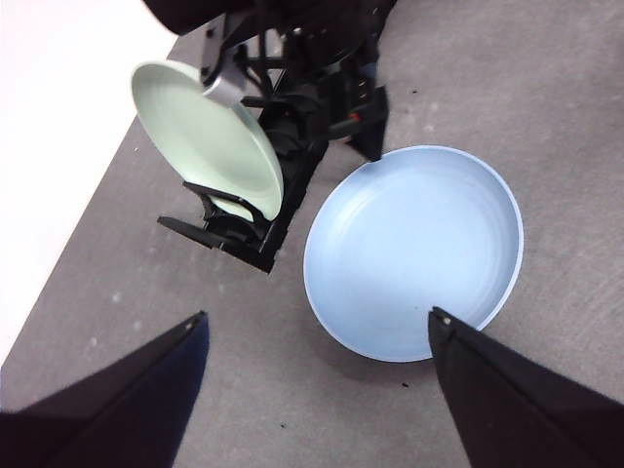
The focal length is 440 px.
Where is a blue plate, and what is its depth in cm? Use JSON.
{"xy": [416, 233], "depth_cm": 40.2}
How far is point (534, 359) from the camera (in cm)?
32.1
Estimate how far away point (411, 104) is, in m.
0.463
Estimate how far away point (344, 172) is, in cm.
48.0
